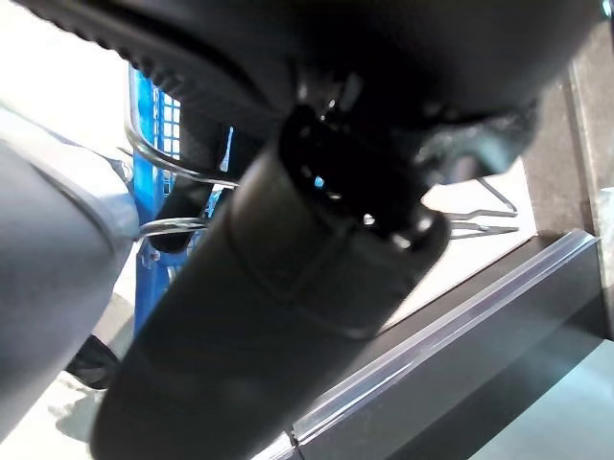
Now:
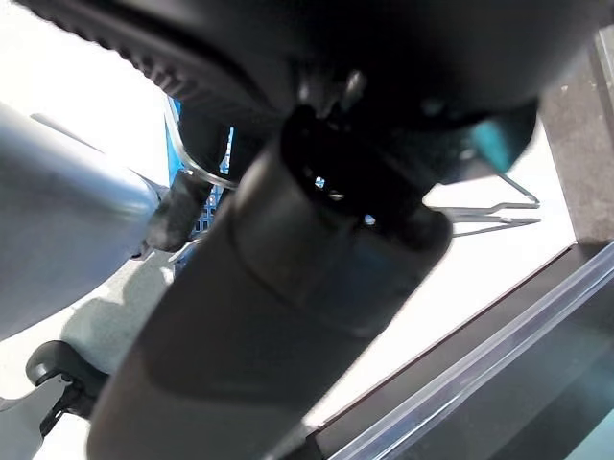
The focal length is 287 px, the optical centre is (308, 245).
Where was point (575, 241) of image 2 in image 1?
[535, 233]
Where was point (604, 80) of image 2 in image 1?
[569, 82]
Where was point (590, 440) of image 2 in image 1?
[530, 412]
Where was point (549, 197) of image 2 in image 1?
[513, 191]
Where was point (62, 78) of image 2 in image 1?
[47, 51]
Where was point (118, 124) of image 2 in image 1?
[101, 98]
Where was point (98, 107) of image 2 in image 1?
[81, 81]
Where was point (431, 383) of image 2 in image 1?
[388, 354]
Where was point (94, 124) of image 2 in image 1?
[77, 97]
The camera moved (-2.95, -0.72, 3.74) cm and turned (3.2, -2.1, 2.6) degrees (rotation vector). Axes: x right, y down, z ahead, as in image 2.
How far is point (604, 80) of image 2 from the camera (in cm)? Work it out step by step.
Match in image 1: (569, 82)
Lens distortion: too large to triangulate
Depth ≈ 52.7 cm
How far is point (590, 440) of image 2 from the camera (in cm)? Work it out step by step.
Match in image 1: (530, 412)
Lens distortion: too large to triangulate
Depth ≈ 53.6 cm
